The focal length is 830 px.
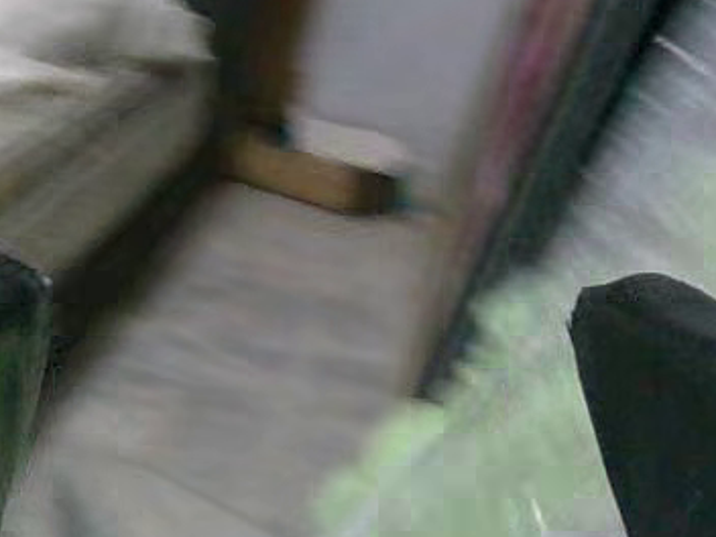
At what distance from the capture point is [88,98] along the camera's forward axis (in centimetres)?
98.7

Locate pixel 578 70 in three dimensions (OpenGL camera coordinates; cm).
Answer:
(22.5, 20.6, -89.4)

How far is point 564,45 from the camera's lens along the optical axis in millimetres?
900

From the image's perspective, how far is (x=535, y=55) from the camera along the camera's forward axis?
102.2 cm

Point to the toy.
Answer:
[491, 444]

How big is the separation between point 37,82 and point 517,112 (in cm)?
57.1

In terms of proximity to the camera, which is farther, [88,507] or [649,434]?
[88,507]

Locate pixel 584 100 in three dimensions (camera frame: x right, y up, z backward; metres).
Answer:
(0.234, 0.176, -0.906)

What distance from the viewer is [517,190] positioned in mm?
957

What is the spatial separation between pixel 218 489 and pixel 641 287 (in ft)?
3.282

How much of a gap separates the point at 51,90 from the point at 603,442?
978 millimetres

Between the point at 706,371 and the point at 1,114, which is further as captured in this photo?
the point at 1,114

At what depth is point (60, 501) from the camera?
3.121 feet

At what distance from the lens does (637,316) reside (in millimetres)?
93

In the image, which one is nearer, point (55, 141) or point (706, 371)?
point (706, 371)

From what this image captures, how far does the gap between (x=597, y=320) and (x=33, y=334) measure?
0.066 meters

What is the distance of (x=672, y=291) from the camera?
9.5 centimetres

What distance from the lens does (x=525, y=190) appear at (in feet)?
3.126
